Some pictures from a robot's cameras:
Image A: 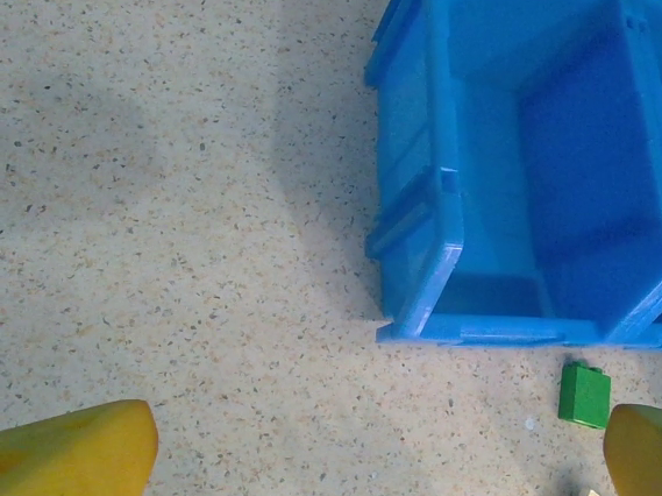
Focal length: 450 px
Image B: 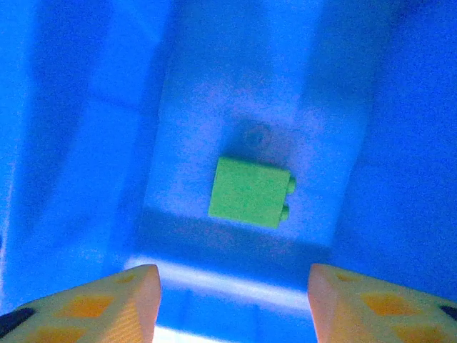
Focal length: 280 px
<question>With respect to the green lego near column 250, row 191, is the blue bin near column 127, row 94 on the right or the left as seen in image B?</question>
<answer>left</answer>
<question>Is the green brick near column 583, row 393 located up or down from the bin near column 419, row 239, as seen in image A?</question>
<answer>down</answer>
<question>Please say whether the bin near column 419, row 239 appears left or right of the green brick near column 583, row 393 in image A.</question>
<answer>left</answer>
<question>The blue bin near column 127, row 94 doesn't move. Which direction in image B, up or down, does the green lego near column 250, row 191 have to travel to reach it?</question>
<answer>up</answer>
